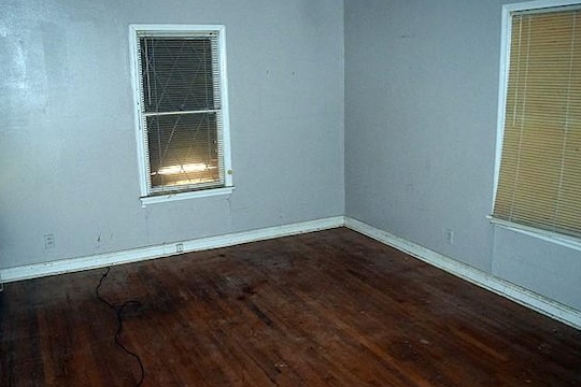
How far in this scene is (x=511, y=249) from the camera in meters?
3.80

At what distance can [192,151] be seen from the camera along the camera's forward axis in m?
4.96

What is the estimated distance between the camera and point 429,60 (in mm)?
4342

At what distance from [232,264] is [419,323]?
5.97 feet

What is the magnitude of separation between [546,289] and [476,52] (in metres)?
1.78

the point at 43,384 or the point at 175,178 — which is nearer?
the point at 43,384

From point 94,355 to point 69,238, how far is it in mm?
1610

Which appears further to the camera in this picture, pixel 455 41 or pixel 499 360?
pixel 455 41

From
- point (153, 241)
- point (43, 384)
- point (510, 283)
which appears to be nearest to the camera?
point (43, 384)

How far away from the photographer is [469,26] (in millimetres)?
3930

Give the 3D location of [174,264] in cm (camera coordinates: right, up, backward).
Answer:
(-104, -65, -474)

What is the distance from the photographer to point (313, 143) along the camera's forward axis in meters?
5.48

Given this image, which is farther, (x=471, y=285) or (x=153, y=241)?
(x=153, y=241)

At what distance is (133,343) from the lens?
3386mm

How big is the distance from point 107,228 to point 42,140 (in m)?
0.93

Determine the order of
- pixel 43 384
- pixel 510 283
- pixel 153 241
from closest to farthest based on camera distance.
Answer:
pixel 43 384 → pixel 510 283 → pixel 153 241

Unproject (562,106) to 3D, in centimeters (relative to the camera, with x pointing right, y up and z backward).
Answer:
(174, 55, -334)

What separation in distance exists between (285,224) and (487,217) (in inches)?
85.7

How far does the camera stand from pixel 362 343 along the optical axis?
3.33 m

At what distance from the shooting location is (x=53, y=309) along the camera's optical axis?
12.8ft

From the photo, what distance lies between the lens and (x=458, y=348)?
3230 mm

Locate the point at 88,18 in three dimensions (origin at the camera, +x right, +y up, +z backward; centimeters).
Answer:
(-167, 144, -431)

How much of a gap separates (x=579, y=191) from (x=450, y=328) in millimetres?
1198
